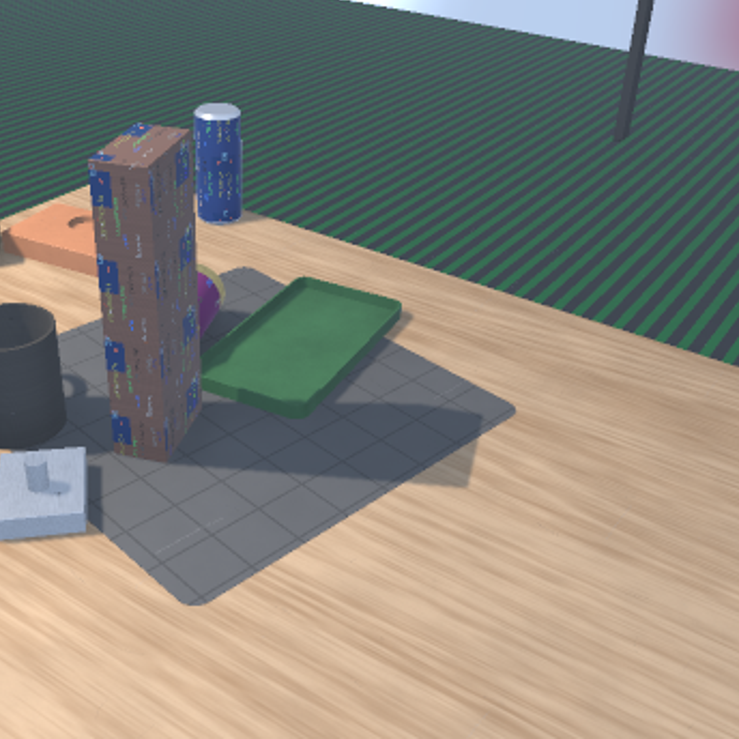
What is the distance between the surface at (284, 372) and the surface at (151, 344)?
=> approx. 19.8 centimetres
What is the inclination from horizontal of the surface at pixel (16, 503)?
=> approx. 0 deg
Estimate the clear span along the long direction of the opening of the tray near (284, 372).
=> approx. 21.6 centimetres
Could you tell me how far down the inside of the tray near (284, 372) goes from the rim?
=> approx. 1.2 centimetres
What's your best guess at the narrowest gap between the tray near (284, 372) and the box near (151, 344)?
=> approx. 2.5 centimetres
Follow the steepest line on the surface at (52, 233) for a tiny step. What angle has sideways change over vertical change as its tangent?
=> approx. 89 deg
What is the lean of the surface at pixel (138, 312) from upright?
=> approx. 0 deg
